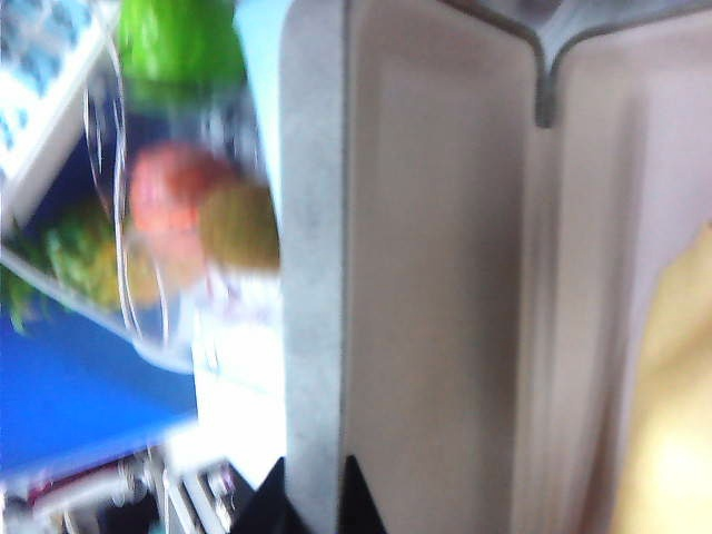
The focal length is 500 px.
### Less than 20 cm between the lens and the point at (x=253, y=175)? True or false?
False.

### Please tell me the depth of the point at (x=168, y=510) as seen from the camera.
205.4 cm.

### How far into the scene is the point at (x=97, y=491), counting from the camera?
423.4 cm.

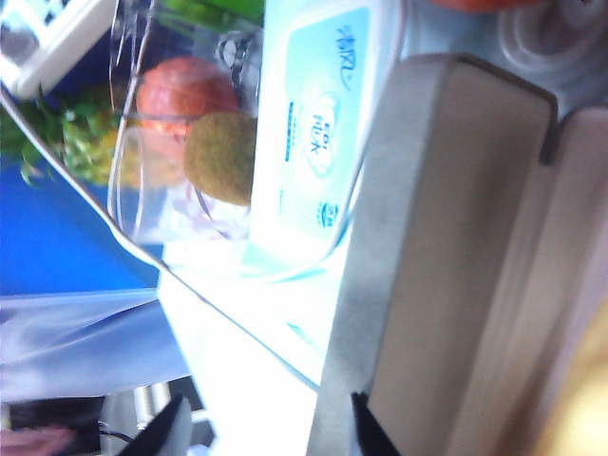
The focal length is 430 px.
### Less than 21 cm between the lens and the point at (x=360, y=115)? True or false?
True.

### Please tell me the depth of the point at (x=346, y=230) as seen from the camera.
17.4 cm.

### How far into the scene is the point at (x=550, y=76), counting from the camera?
13.5 cm.

